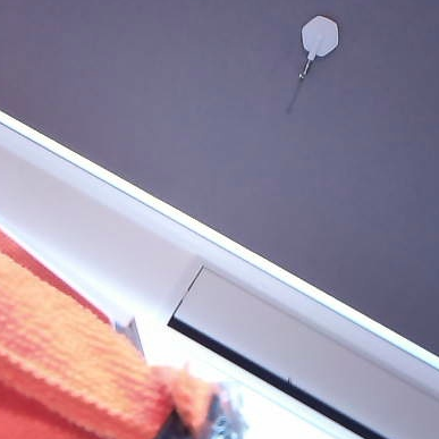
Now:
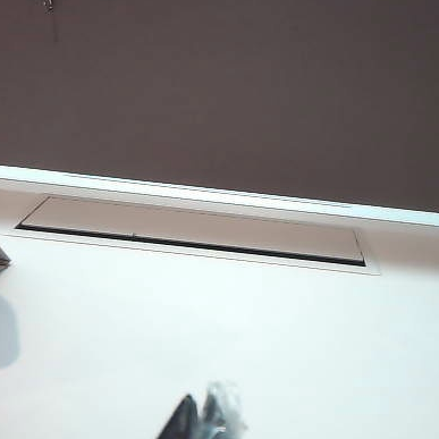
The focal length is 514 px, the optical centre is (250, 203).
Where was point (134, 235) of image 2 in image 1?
[289, 381]
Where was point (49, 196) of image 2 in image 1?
[203, 265]
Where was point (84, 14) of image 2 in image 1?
[338, 99]
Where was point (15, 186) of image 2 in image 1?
[169, 233]
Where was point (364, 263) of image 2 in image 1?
out of view
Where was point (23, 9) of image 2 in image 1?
[268, 64]
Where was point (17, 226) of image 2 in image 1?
[171, 320]
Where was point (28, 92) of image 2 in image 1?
[229, 149]
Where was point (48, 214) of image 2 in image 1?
[201, 304]
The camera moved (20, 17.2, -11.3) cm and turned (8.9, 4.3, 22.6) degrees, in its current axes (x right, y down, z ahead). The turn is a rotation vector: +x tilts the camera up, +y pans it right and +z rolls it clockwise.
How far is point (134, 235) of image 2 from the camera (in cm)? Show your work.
Match in image 1: (289, 381)
Lens distortion: small
With the camera's turn undone = (289, 381) rotated by (-8.9, -4.3, -22.6) degrees = (338, 449)
Shift in y = 449 - 235 = 214 px
Pixels from centre = 449 - 203 = 246 px
Depth = (focal length * move down - pixels from centre * move ahead) / shift = (514 * 17.2 - 246 * (-11.3)) / 214 = (8840.8 - (-2779.8)) / 214 = 11620.6 / 214 = 54.3 cm
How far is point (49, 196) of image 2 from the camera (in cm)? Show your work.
Match in image 1: (203, 265)
Lens distortion: small
With the camera's turn undone = (203, 265) rotated by (-8.9, -4.3, -22.6) degrees = (207, 369)
Shift in y = 369 - 196 = 173 px
Pixels from centre = 369 - 203 = 166 px
Depth = (focal length * move down - pixels from centre * move ahead) / shift = (514 * 17.2 - 166 * (-11.3)) / 173 = (8840.8 - (-1875.8)) / 173 = 10716.6 / 173 = 61.9 cm
